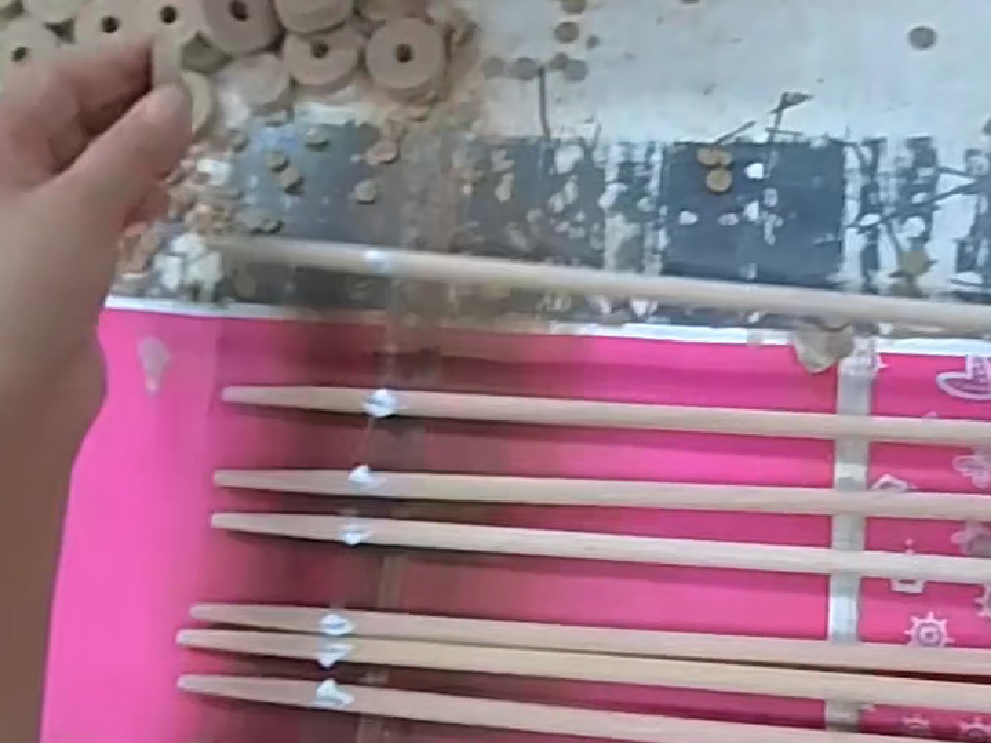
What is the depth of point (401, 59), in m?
0.438
